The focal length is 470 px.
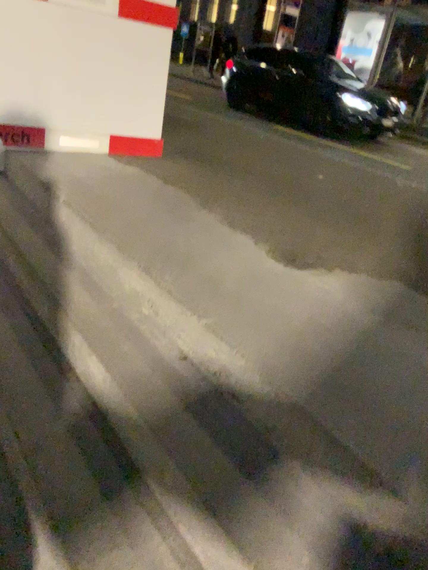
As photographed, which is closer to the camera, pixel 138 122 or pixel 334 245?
pixel 334 245

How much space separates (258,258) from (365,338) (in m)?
0.64

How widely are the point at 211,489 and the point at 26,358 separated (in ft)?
2.97

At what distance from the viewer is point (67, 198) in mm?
2561

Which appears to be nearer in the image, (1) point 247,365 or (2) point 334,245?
(1) point 247,365

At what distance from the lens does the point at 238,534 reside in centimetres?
109

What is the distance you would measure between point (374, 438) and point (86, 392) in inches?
37.2

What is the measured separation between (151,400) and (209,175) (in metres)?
2.28

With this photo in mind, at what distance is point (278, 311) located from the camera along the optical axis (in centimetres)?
169

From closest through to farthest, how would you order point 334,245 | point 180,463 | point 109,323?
point 180,463 < point 109,323 < point 334,245

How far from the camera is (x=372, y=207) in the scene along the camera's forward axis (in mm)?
3705

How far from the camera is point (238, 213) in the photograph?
8.75ft

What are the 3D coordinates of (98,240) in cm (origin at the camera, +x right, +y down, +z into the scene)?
(-53, -18, 218)

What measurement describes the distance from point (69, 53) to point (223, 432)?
117 inches

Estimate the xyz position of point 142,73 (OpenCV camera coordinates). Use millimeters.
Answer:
(-542, -1578, 3615)

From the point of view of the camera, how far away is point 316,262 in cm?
217

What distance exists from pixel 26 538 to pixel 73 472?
22 cm

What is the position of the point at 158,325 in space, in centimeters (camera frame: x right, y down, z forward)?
(-20, 17, 169)

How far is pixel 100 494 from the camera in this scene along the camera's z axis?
129cm

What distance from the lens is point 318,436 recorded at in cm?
121

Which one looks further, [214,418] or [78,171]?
[78,171]

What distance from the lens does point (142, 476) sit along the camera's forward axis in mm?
1320

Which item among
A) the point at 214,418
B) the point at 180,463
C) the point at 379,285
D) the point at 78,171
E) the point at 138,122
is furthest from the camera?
the point at 138,122
